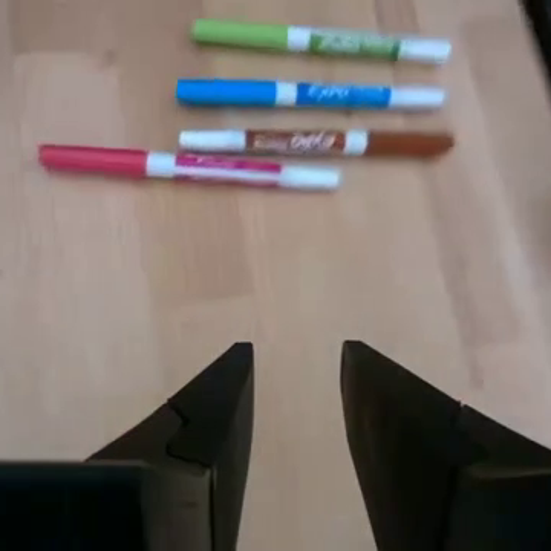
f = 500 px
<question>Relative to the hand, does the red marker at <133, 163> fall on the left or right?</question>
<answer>Left</answer>
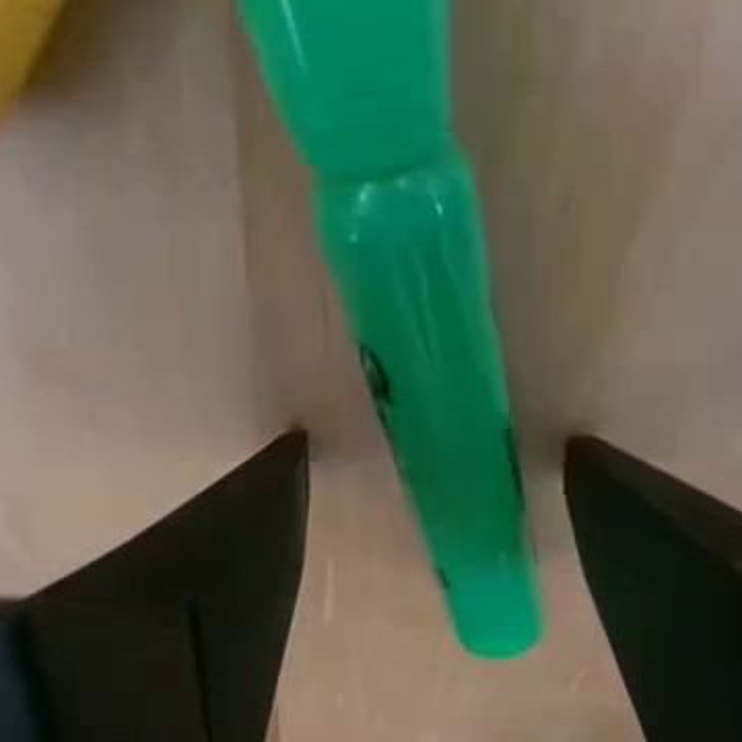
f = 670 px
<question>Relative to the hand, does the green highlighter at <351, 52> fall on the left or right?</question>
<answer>Left</answer>
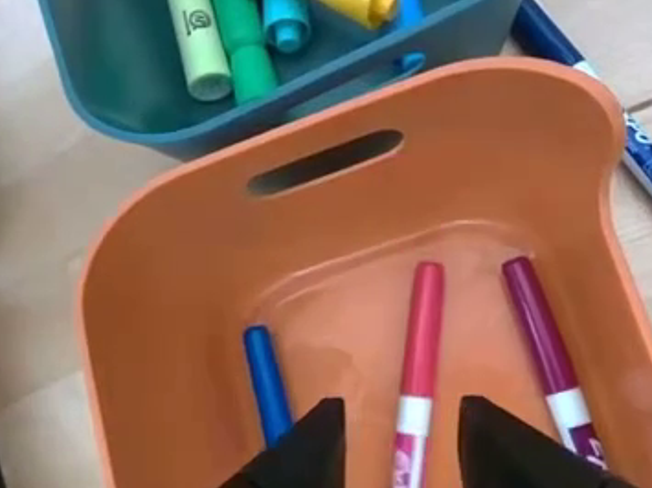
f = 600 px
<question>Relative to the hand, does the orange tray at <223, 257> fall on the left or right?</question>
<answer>Left</answer>
